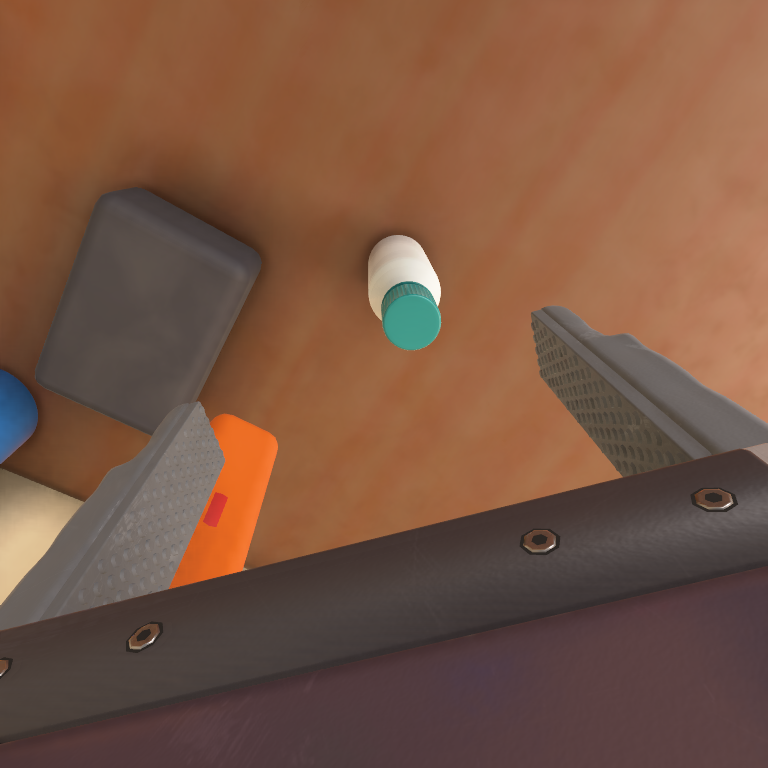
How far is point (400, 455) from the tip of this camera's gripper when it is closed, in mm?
242

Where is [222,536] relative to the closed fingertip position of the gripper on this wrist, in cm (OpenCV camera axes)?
(-5.2, 5.2, 1.0)

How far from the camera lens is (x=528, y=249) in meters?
0.363

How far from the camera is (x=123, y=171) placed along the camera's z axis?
338 millimetres

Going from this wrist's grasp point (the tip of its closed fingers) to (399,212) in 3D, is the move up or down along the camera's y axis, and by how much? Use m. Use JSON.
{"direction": "up", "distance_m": 0.110}

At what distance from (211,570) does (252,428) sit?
9.4cm

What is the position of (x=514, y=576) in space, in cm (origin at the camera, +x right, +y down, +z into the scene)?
(1.5, 2.2, 6.3)

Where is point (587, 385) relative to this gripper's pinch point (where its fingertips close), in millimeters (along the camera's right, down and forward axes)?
(53, -1, -51)

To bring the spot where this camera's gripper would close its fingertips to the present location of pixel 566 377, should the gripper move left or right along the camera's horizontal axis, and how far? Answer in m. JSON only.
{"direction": "right", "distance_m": 0.054}

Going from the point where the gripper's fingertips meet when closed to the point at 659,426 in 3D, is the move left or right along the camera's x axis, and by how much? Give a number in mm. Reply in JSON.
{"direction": "right", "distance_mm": 54}

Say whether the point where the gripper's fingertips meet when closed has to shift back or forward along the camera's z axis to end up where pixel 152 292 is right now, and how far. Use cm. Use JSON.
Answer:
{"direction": "forward", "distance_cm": 12.6}

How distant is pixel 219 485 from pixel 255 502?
0.62 inches

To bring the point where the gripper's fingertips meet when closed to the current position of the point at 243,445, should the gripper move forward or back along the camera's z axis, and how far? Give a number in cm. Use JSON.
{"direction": "forward", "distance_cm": 6.3}

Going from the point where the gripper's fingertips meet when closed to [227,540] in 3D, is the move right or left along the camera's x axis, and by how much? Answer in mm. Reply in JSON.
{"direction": "left", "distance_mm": 51}

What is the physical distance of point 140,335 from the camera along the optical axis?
12.66 inches

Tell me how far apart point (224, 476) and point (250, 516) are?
0.021 m

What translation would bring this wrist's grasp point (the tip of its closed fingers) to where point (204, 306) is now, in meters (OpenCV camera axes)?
(-0.098, -0.046, 0.130)

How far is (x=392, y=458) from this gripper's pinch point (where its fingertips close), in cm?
24.3

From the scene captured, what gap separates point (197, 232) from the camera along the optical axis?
315 millimetres

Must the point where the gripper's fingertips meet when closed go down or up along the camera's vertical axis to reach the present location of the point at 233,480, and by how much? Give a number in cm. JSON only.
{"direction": "down", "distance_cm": 3.7}
